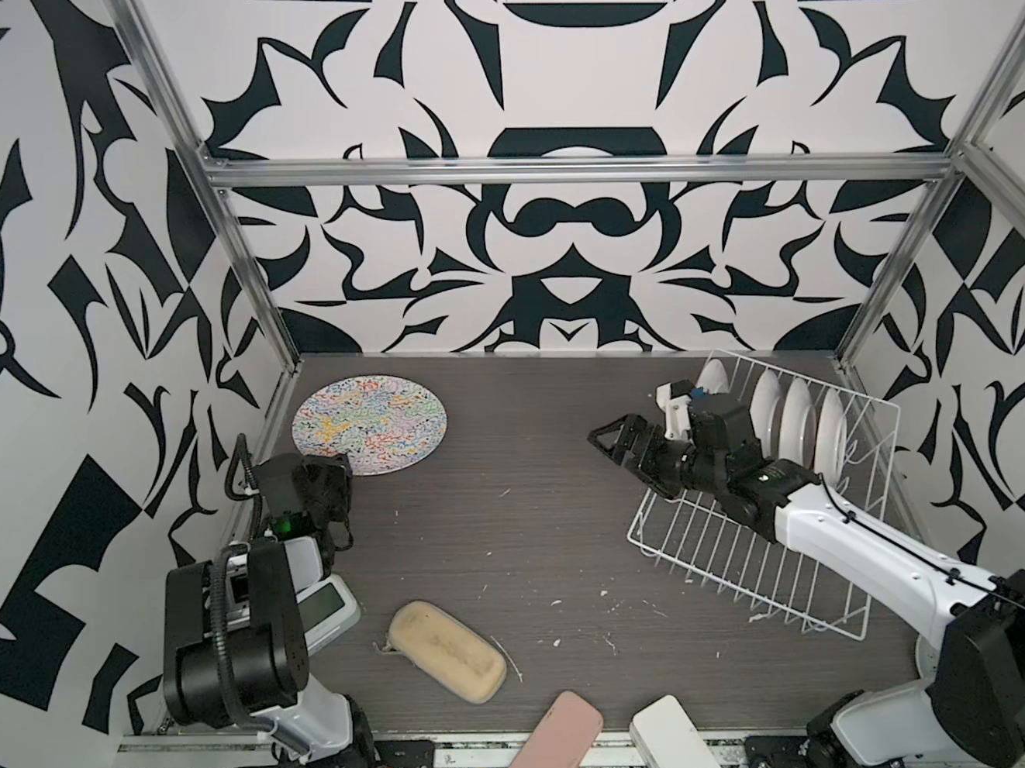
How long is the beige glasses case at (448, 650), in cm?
18.6
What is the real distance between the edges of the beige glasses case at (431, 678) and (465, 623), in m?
0.082
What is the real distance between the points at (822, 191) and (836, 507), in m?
0.681
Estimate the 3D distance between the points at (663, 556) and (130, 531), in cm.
73.2
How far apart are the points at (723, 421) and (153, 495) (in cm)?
80.4
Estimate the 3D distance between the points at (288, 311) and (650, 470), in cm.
85.7
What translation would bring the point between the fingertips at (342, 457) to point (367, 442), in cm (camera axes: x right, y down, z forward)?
3.1, -2.4, 3.6
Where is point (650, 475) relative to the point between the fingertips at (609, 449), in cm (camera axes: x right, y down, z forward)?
4.3, 2.7, -9.2
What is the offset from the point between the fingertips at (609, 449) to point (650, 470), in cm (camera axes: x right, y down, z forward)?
4.2, 2.1, -9.5
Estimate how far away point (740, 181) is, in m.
1.006
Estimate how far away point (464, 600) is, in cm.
90.4
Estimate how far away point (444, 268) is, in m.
1.132
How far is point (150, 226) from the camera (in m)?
0.855
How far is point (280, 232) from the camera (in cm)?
105.9
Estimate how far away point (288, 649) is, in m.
0.473
